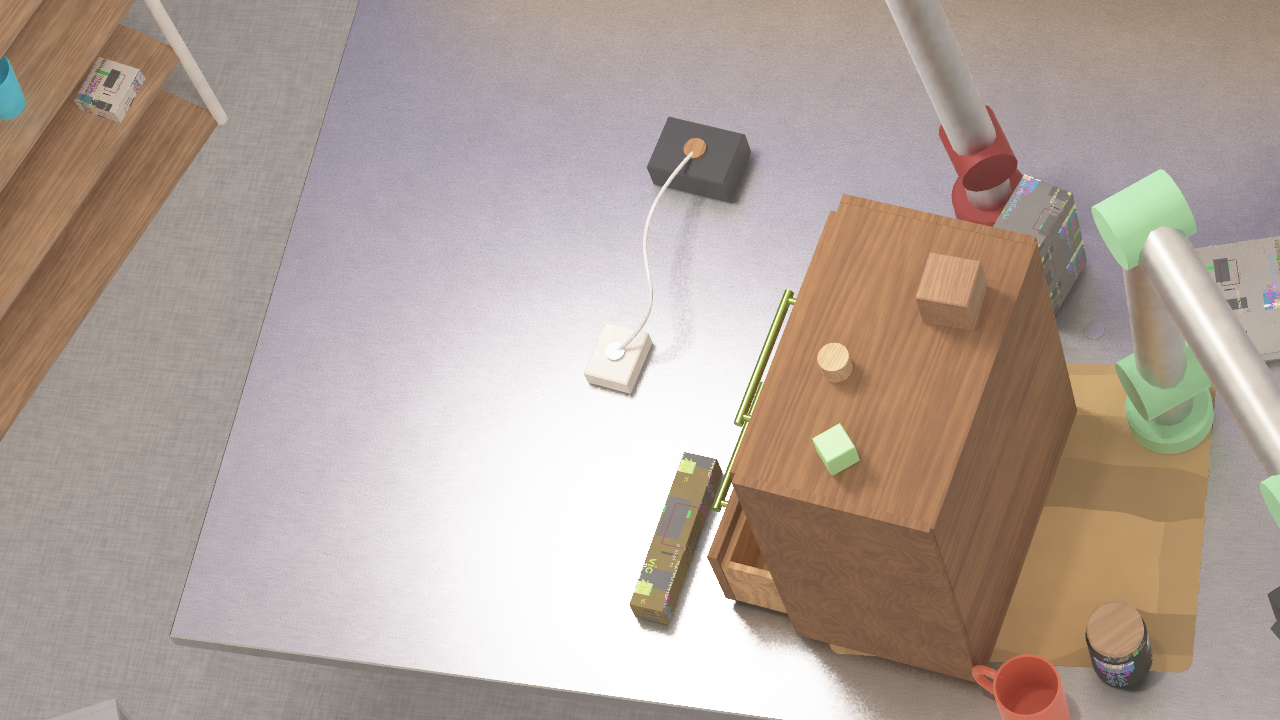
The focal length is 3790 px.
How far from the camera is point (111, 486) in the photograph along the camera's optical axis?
5689 mm

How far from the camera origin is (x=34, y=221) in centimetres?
569.1

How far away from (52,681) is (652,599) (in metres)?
1.503

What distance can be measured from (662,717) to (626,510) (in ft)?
3.078

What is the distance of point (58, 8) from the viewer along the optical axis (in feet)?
18.457

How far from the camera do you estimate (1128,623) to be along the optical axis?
13.617 ft

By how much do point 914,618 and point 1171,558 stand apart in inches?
13.09

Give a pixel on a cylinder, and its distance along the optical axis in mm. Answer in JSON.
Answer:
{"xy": [834, 362], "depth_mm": 3991}

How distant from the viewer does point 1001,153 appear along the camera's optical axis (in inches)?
172.22

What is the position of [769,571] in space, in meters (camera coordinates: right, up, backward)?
(0.143, -0.233, -4.178)

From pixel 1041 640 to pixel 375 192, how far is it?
1.049 metres

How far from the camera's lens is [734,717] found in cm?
431.2

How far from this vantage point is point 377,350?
4622mm

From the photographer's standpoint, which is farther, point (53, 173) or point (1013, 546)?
point (53, 173)

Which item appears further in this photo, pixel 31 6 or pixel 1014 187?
pixel 31 6

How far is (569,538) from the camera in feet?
14.598

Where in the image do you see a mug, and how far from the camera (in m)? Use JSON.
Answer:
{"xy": [1025, 688], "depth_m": 4.240}

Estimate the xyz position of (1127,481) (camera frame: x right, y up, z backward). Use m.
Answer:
(0.557, -0.139, -4.333)

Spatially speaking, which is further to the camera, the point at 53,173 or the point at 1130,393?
the point at 53,173
